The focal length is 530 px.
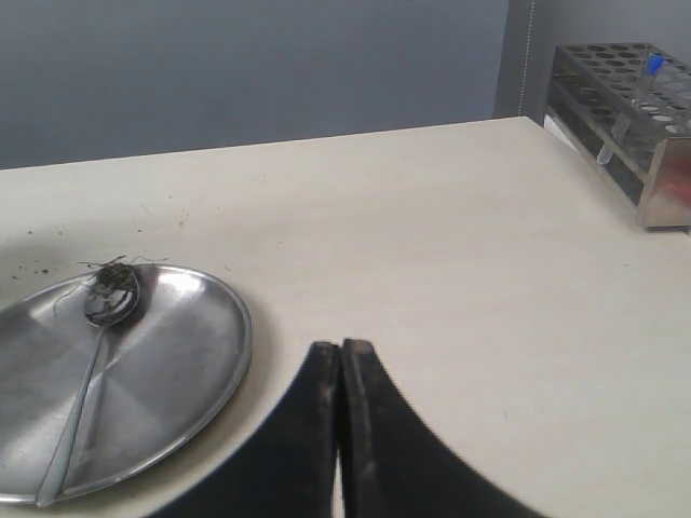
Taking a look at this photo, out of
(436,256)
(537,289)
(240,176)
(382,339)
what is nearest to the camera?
(382,339)

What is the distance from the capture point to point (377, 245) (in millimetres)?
485

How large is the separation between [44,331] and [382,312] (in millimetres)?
250

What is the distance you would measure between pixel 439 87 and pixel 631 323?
2.298 feet

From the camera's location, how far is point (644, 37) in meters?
0.748

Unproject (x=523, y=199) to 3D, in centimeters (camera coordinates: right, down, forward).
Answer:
(18.2, -4.0, 54.4)

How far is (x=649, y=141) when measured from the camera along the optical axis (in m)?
0.482

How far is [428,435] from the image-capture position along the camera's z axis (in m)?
0.079

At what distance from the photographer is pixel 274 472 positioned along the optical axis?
69 millimetres

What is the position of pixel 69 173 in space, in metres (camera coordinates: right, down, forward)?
(-0.320, -0.076, 0.626)

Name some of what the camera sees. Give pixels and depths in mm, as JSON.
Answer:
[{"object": "metal test-tube rack", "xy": [632, 97], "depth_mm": 521}, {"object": "plate", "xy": [195, 357], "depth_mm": 370}]

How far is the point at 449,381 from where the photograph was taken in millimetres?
352

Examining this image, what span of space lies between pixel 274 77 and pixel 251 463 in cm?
91.6

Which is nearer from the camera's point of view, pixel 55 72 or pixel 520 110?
pixel 55 72

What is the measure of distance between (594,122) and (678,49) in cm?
25.1

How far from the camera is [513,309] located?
408 mm

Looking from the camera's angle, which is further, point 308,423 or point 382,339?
point 382,339

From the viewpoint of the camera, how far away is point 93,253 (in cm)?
49.1
